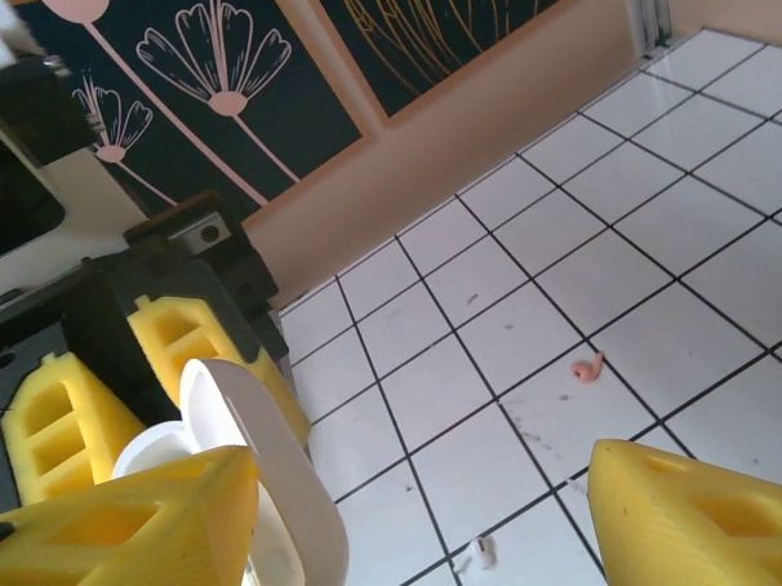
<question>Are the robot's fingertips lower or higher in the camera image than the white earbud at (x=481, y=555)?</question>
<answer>higher</answer>
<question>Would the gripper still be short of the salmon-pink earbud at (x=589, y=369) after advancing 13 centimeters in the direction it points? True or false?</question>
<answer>true</answer>
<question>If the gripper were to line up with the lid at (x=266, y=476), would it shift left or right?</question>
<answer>left</answer>
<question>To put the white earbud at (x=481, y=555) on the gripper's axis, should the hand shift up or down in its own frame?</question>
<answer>down</answer>
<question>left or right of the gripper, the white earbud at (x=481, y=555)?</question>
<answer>right</answer>
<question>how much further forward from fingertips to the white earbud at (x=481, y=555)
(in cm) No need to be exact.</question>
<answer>19 centimeters</answer>
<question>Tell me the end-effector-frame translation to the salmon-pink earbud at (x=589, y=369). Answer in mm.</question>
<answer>152 millimeters right, then 196 millimeters down, then 297 millimeters forward</answer>
